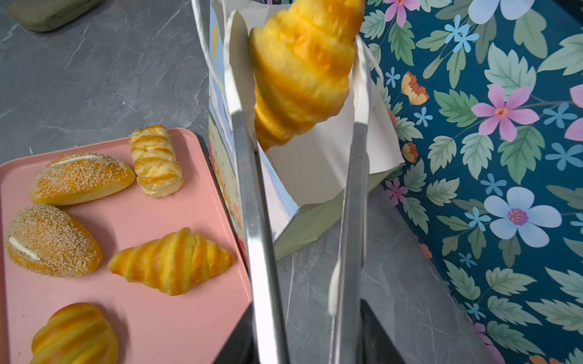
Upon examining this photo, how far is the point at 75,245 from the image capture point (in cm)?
31.1

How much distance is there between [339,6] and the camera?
0.100 m

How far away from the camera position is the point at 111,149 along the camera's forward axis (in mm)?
412

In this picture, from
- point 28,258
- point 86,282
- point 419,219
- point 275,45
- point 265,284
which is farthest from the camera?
point 419,219

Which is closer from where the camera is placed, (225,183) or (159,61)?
(225,183)

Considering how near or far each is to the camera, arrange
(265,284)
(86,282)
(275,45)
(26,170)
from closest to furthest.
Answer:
1. (265,284)
2. (275,45)
3. (86,282)
4. (26,170)

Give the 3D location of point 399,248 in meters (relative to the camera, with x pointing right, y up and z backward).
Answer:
(0.218, -0.125, -0.468)

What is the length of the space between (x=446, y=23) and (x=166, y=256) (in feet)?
1.662

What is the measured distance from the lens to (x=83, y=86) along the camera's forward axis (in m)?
0.451

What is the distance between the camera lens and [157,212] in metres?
0.388

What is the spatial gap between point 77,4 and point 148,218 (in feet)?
1.479

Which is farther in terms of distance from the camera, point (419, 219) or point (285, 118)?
point (419, 219)

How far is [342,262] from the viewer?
0.237ft

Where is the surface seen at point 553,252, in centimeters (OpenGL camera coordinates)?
(37.2, -9.5, -31.5)

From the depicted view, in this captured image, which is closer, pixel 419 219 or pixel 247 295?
pixel 247 295

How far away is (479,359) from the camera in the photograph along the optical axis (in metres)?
0.411

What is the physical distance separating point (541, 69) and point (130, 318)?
59.7cm

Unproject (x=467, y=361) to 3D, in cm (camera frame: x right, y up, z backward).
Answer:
(30.9, -29.6, -40.5)

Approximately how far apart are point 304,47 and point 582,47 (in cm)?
34.9

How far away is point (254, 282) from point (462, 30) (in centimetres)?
43.3

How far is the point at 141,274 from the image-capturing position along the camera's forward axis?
0.322 metres

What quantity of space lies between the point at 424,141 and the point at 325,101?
1.285ft

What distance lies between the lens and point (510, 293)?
1.247 ft
